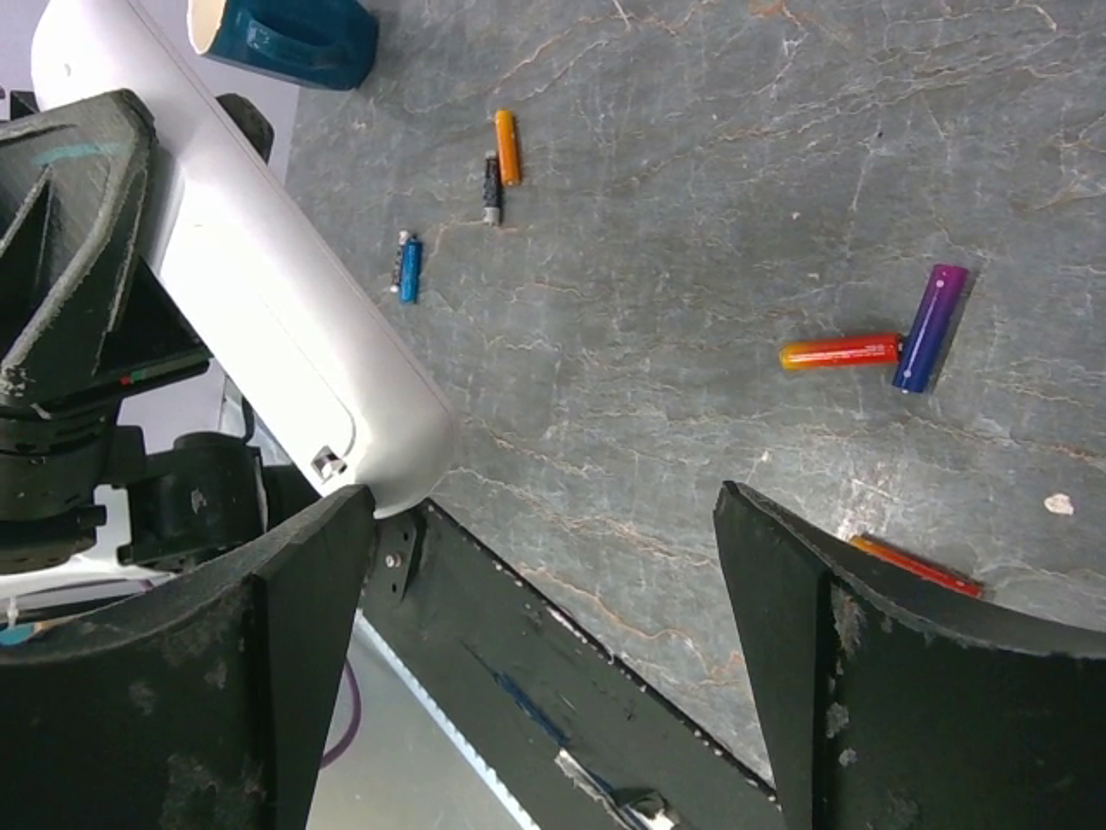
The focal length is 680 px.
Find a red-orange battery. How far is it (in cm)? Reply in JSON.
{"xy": [866, 350], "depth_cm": 23.7}
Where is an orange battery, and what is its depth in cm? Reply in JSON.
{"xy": [505, 120], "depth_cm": 38.4}
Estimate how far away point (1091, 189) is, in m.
0.20
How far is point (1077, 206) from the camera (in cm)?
20.1
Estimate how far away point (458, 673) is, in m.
0.42
